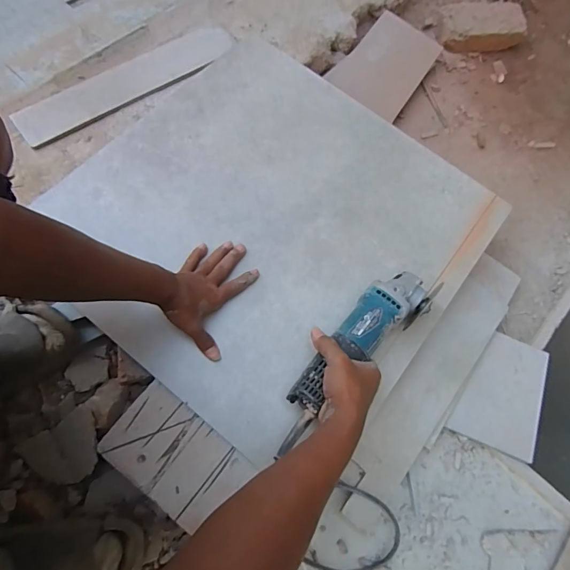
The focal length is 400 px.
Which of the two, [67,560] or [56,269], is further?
[67,560]

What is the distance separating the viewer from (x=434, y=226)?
0.670m

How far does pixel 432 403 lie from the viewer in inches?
24.00

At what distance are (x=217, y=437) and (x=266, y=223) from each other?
328 millimetres

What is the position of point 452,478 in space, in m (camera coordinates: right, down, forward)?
(0.254, 0.293, 0.606)

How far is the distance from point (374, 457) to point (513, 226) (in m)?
0.542

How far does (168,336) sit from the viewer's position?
22.49 inches

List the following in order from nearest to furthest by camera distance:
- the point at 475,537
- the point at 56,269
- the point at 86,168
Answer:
the point at 56,269
the point at 475,537
the point at 86,168

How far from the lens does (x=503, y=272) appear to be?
724 mm

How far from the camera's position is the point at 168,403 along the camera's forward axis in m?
0.543

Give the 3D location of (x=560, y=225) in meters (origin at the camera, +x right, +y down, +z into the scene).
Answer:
(0.553, -0.120, 0.804)

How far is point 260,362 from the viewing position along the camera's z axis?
569 millimetres

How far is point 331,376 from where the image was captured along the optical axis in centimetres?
46.7

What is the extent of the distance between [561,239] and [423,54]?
47.4cm

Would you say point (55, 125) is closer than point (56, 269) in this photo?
No

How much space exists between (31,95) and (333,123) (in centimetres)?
54.0

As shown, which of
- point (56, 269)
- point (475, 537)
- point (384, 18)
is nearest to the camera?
point (56, 269)

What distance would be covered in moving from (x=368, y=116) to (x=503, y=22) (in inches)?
18.61

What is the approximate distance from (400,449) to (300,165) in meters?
0.479

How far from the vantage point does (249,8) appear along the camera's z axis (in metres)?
0.839

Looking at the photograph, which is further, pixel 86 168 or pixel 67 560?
pixel 86 168

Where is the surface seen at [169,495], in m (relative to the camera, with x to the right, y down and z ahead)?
(-0.146, 0.266, 0.507)

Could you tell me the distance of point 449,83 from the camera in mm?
915
